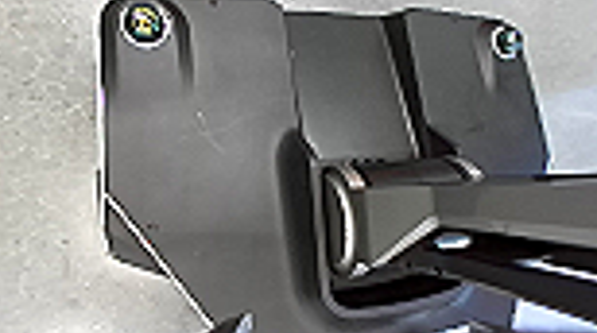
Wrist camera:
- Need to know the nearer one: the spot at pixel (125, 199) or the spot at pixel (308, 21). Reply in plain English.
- Of the spot at pixel (125, 199) and the spot at pixel (308, 21), the camera is closer to the spot at pixel (125, 199).
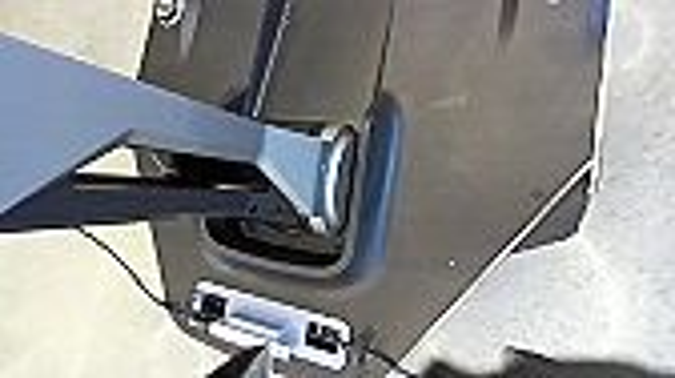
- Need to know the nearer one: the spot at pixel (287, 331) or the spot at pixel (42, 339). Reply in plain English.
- Of the spot at pixel (287, 331) and the spot at pixel (42, 339), the camera is closer to the spot at pixel (287, 331).
